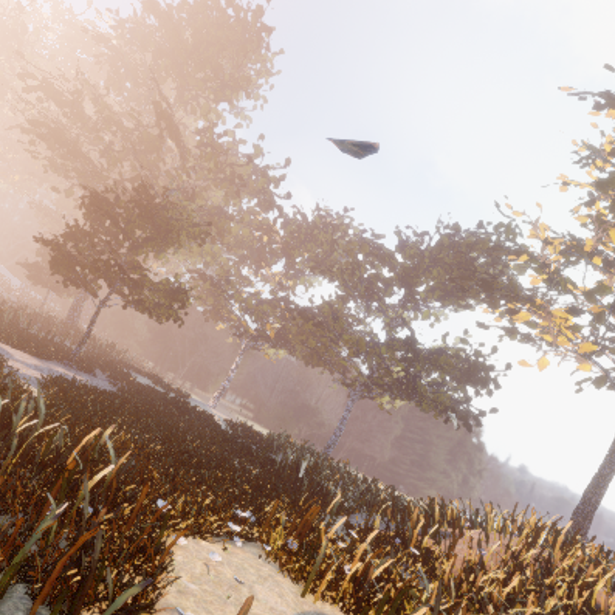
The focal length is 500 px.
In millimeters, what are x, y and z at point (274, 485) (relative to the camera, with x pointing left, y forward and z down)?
(1026, 14206, 5301)

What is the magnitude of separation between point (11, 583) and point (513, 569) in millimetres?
11987

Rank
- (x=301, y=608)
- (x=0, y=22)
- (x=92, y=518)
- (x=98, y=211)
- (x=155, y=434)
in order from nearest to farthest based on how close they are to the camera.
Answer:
(x=92, y=518) < (x=301, y=608) < (x=155, y=434) < (x=98, y=211) < (x=0, y=22)

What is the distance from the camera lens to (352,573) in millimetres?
8191

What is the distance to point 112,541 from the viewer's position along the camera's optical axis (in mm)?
5581

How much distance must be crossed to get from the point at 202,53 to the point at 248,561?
34.8 meters

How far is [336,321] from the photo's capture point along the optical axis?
3266 centimetres

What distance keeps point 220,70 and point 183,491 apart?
110ft

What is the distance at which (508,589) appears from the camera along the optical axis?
1072cm

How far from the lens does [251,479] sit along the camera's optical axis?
42.5 feet

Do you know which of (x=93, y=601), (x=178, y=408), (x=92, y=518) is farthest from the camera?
(x=178, y=408)

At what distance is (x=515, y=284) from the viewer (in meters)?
29.6

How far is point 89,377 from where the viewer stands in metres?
20.3

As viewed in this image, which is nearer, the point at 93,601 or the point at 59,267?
the point at 93,601

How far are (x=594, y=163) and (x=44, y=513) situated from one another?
39958 millimetres

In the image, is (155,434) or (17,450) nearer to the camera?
(17,450)

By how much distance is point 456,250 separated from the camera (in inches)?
1333

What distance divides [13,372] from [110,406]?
9.45ft

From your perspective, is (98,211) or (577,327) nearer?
(98,211)

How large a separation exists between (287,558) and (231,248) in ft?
127

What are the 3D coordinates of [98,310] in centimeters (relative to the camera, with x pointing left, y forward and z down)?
(947, 2128, 18)

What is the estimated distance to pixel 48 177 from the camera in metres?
51.1

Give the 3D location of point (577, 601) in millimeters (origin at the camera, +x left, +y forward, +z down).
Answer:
(-5913, 11334, 6612)
